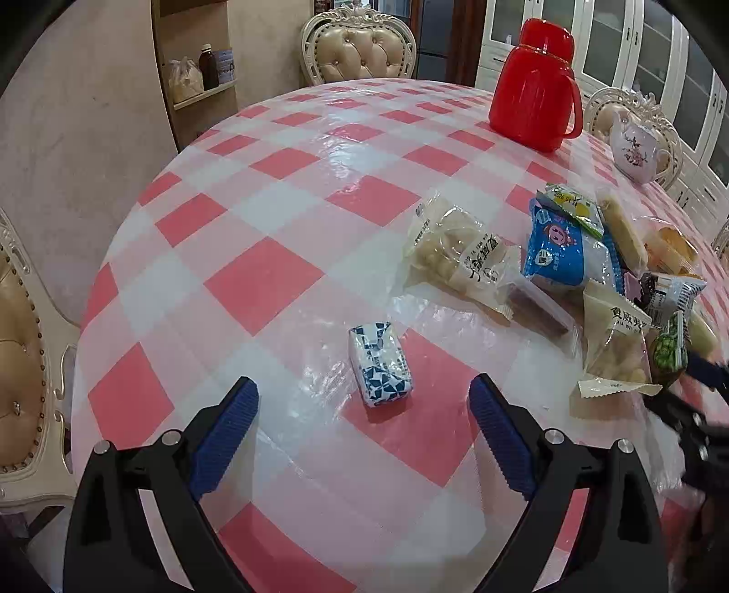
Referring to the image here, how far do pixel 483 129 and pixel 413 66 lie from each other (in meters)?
1.03

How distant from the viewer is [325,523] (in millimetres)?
84

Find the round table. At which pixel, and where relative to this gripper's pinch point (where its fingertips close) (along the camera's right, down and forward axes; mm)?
[255, 283], offset (-64, -46, 24)

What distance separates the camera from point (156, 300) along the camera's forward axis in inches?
5.68

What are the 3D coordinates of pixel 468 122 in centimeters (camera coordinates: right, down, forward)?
(17.0, -30.0, 37.2)

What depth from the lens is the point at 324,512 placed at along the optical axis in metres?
0.09

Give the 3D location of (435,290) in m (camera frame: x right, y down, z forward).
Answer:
(0.039, -0.007, 0.155)

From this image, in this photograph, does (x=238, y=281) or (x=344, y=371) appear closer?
(x=344, y=371)

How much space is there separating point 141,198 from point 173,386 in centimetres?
24.9

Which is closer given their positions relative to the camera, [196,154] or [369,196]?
[369,196]

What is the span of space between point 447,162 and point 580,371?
23.4 cm

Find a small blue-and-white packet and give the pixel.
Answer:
(381, 363)

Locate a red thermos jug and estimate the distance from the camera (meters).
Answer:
(533, 105), 0.285 meters

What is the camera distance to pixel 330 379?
12.3 centimetres

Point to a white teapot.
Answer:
(636, 146)

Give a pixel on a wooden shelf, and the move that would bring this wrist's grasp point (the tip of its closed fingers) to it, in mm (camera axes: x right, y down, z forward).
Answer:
(205,95), offset (-449, -615, 394)

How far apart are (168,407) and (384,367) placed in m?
0.11

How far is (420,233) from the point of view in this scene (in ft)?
0.50

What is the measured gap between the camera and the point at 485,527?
81 millimetres

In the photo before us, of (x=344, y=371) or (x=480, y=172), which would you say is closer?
(x=344, y=371)

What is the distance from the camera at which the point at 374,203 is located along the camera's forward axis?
0.20 meters

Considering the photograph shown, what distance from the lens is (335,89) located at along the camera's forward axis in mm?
477
